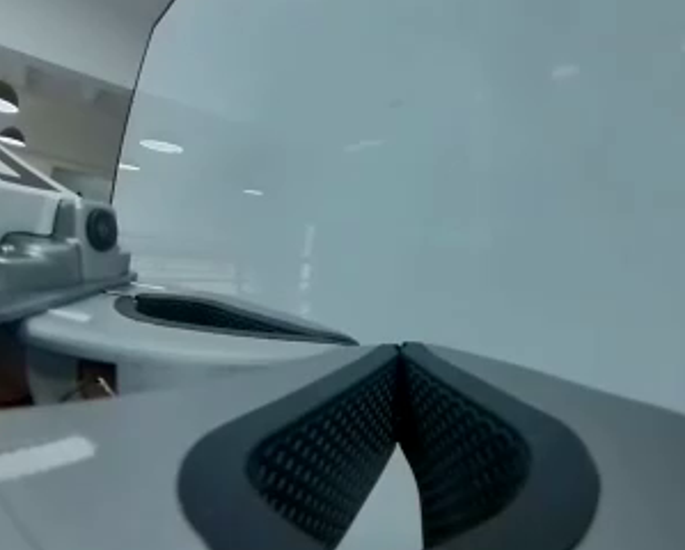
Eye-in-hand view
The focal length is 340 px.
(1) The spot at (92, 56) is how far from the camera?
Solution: It's about 1796 mm away.
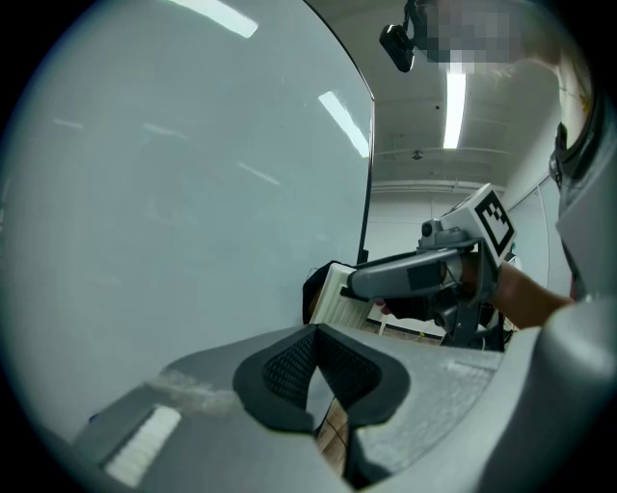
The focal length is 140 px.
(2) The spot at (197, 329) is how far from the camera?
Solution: It's about 93 mm away.
